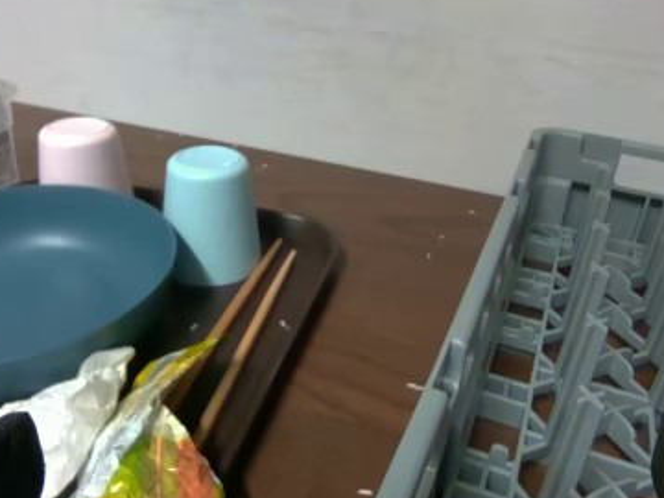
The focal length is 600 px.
Which side edge, left or right, would the white cup at (80, 142) leave the frame through if it took the shortest horizontal path out?
Answer: left
If I push the white cup at (80, 142) from its right side, will it move toward the centre or away from the centre of the photo?
Answer: away from the centre
